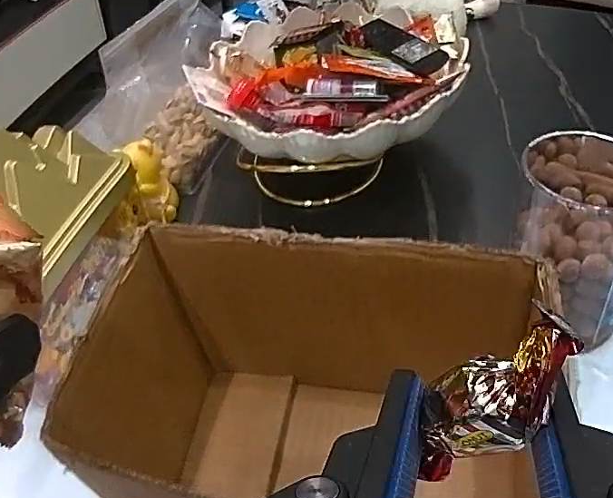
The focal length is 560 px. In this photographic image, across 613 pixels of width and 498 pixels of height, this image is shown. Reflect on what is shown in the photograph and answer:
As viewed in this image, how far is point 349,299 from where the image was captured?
32.0 centimetres

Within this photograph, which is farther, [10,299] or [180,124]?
[180,124]

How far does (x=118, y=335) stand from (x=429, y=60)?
1.203 feet

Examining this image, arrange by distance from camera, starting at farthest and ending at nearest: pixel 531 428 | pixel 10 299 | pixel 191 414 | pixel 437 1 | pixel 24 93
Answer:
pixel 24 93 > pixel 437 1 > pixel 191 414 > pixel 10 299 > pixel 531 428

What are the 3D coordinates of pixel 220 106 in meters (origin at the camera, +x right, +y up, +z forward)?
(-0.085, 0.130, 0.512)

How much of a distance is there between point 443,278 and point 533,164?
125 millimetres

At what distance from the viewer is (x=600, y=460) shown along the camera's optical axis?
0.073 meters

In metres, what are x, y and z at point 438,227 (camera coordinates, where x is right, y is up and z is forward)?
(0.122, 0.020, 0.510)

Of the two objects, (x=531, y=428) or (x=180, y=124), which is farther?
(x=180, y=124)

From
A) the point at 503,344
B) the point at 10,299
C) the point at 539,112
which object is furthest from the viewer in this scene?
the point at 539,112

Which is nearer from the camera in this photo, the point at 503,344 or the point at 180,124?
the point at 503,344

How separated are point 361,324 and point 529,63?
57.1cm

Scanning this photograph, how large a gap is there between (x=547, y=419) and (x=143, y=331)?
278 millimetres

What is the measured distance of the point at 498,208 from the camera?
1.696 feet

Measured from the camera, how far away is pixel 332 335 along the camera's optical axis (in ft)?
1.141

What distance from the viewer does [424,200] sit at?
0.539 m

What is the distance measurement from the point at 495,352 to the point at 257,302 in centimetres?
14.8

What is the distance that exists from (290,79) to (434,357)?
0.981 feet

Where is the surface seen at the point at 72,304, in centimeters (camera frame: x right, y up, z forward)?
(-19.3, -4.4, 42.6)

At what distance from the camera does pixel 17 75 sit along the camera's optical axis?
1.338 m

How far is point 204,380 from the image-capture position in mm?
401

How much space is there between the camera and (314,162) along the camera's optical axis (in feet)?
1.592

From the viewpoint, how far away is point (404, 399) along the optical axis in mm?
97
